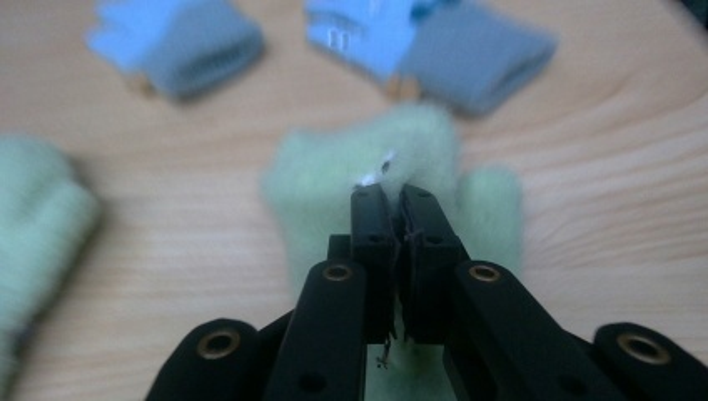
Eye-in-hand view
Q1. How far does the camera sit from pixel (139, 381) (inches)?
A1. About 4.5 inches

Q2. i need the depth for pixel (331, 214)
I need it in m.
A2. About 0.093 meters

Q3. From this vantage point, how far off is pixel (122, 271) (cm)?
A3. About 13.5 centimeters

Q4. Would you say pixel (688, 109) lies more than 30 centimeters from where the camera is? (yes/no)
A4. No

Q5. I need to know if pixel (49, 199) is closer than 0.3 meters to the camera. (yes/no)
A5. Yes

